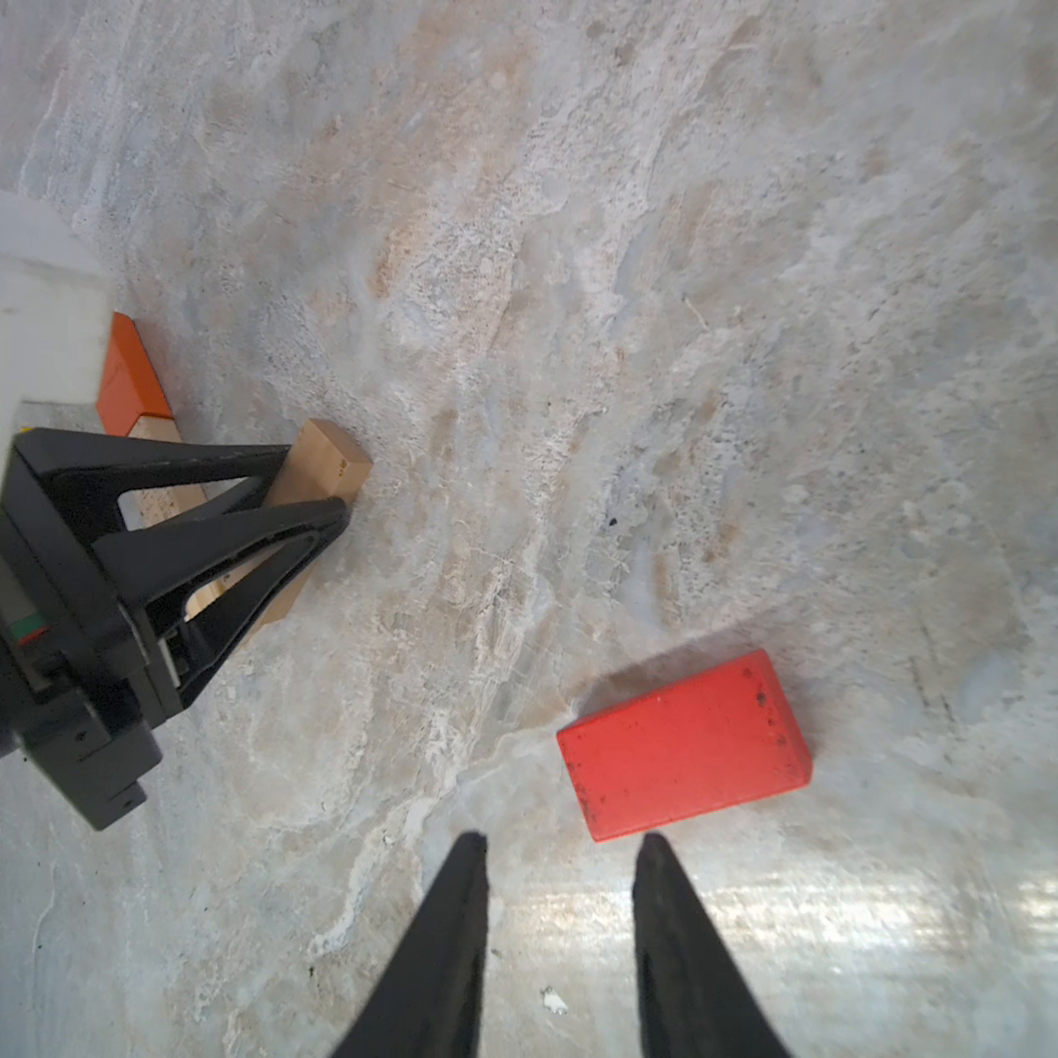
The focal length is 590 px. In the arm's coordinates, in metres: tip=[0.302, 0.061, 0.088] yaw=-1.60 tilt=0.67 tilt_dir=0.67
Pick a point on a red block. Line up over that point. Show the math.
Red block: pixel (683, 745)
Spot straight below the gripper: (684, 749)
Gap right in the image ≈ 0.000 m
Gap up in the image ≈ 0.001 m
Image right, in the arm's axes = (cos(yaw), sin(yaw)) = (cos(-1.60), sin(-1.60)) = (-0.029, -1.000)
Image up, in the arm's axes = (-sin(yaw), cos(yaw)) = (1.000, -0.029)
Move = gap right × image right + gap up × image up = 0.000 × (-0.029, -1.000) + 0.001 × (1.000, -0.029) = (0.001, 0.000) m
New position = tip + move = (0.302, 0.061) + (0.001, 0.000) = (0.303, 0.061) m
Distance to move = √(0.001² + 0.000²) = 0.001 m
Lined up already (within 0.02 m)? 0.001 < 0.02, so yes
